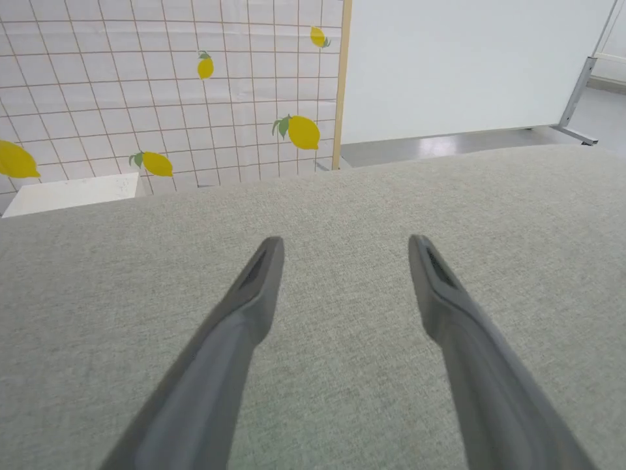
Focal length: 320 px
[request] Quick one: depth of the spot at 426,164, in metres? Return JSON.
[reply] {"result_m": 0.325}
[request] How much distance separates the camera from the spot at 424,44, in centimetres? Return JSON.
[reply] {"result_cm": 91.6}
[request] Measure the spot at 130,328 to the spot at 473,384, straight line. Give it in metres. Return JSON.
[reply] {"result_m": 0.148}
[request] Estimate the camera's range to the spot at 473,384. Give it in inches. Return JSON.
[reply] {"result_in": 2.5}
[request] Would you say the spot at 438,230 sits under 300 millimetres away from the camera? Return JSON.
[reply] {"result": true}
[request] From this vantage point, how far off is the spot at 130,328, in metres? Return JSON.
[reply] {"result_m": 0.152}
